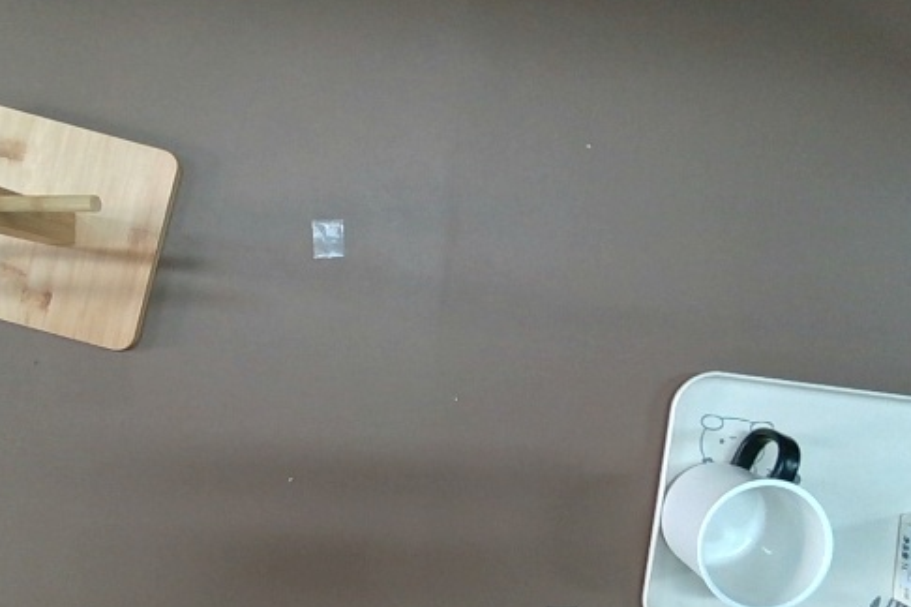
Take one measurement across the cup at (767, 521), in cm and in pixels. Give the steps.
Real size ≈ 9.3 cm
Opposite edges: (692, 566), (810, 497)
Size in the image = sqrt((810 - 692)^2 + (566 - 497)^2) = 137 px
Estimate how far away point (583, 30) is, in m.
0.563
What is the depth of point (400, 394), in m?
0.577
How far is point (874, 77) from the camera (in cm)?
56.5
